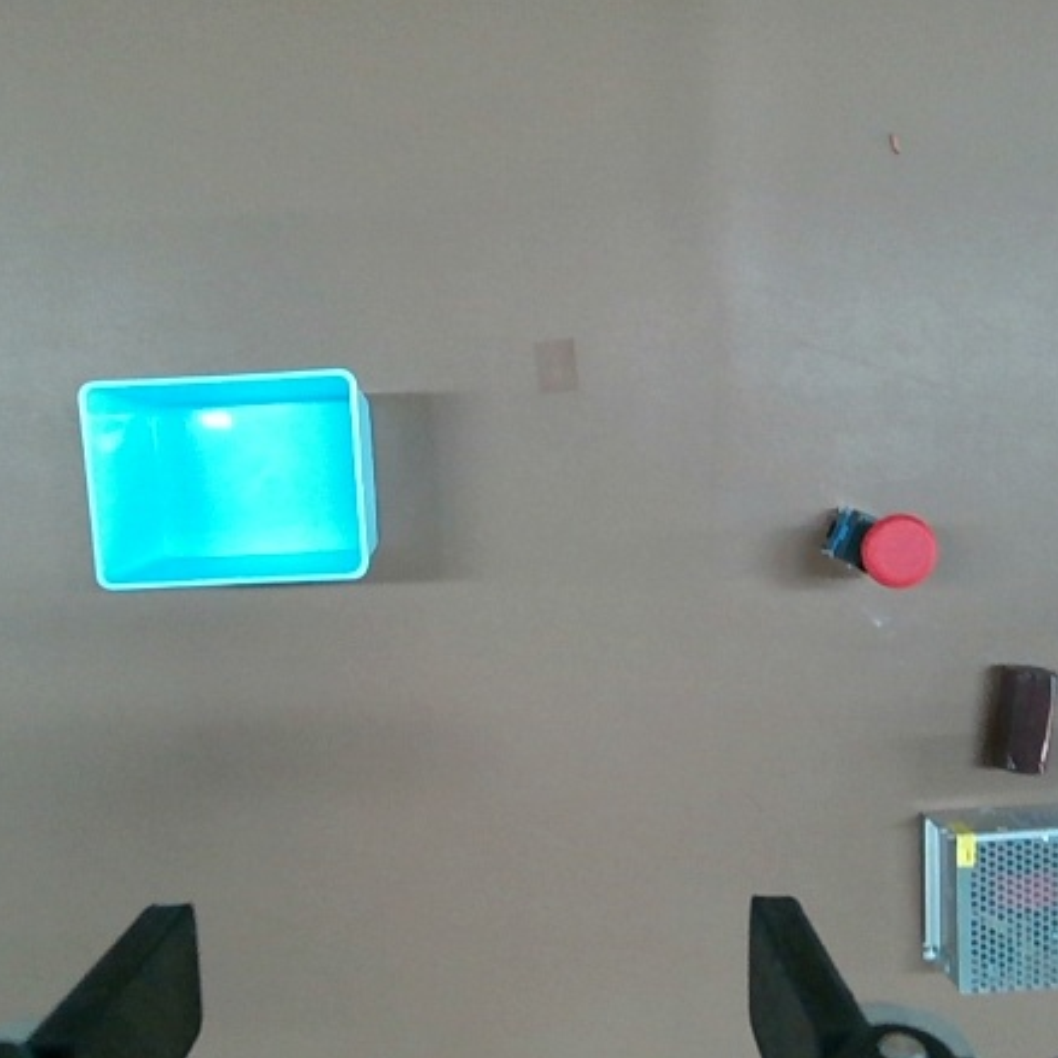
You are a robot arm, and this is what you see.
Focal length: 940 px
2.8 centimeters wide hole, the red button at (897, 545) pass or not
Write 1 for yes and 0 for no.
0
